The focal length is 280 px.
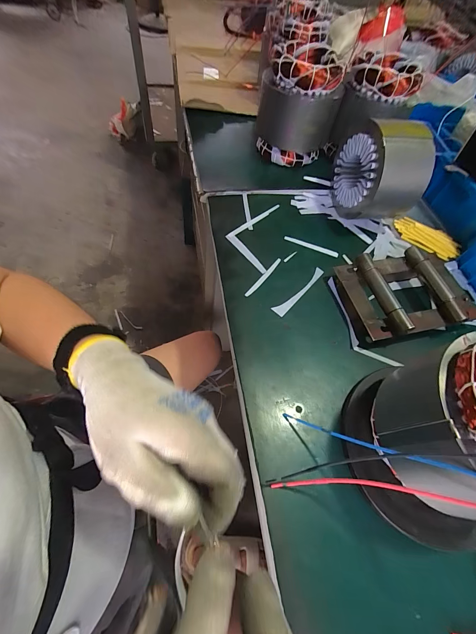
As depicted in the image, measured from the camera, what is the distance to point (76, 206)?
5.037 feet

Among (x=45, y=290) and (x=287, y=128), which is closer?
(x=45, y=290)

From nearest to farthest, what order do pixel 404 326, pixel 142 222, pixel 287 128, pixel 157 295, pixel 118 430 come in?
1. pixel 118 430
2. pixel 404 326
3. pixel 287 128
4. pixel 157 295
5. pixel 142 222

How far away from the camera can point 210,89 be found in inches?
30.34

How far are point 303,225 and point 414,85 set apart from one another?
0.313 metres

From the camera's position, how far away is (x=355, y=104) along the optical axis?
21.30 inches

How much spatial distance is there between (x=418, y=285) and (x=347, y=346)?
19.8cm

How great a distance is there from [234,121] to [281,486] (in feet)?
2.456

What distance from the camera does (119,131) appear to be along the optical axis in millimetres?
1836

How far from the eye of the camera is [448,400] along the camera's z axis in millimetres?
233

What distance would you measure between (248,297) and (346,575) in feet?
1.117

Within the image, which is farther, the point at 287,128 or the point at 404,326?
the point at 287,128

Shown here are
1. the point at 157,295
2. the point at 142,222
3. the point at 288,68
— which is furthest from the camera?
the point at 142,222

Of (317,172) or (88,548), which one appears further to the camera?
(317,172)

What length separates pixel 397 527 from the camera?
299mm

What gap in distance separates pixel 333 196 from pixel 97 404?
0.559 m

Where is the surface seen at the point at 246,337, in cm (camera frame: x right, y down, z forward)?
(1.2, 2.9, 40.4)

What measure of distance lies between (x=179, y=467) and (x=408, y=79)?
69.0 cm

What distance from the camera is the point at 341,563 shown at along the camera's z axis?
28.9cm

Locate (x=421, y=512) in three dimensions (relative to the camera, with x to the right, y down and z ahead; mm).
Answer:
(198, 212, 303)

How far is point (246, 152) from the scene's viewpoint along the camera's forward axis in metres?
0.619

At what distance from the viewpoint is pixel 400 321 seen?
0.379m

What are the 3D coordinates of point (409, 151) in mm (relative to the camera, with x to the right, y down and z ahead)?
(258, -250, 422)
